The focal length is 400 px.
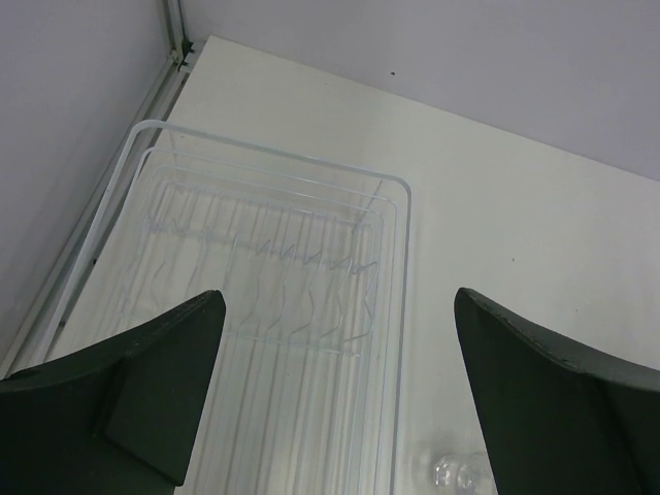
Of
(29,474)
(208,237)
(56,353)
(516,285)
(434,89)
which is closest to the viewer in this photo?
(29,474)

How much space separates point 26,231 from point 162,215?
140mm

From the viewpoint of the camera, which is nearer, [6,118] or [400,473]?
[6,118]

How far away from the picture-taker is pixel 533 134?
2.229 ft

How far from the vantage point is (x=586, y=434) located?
68 millimetres

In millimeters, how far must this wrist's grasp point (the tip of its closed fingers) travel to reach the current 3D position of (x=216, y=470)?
357

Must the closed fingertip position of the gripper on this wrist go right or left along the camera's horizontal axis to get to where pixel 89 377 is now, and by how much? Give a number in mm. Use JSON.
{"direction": "left", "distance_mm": 46}

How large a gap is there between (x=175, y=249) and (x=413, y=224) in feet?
1.047

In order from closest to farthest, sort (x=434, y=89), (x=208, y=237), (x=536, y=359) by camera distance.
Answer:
(x=536, y=359), (x=208, y=237), (x=434, y=89)

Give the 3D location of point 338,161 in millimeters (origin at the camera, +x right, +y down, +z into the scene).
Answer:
(5, -127, 591)

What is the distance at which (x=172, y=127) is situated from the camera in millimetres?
463

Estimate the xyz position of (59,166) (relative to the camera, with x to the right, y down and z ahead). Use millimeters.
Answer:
(-313, -93, 452)

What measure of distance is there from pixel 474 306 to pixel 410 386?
39.0 centimetres

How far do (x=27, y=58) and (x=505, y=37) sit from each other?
0.554 metres

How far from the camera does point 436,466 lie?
17.80 inches

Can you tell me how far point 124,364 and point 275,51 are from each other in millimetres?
650

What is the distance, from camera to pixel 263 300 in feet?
1.604

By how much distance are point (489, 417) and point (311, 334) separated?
0.380m

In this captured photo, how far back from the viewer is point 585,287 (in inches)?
23.33

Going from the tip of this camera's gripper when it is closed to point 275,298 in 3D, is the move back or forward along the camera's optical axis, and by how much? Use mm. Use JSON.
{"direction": "forward", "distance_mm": 344}

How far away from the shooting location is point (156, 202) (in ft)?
1.672

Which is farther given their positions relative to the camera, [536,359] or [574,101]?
[574,101]

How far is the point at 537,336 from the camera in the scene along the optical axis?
96 mm

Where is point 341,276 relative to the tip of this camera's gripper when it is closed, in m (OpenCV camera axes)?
(0.007, 0.018, 0.373)

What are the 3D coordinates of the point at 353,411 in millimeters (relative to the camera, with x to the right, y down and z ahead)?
(20, 188, 461)

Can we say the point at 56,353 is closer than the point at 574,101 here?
Yes

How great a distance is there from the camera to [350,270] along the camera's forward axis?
0.528m
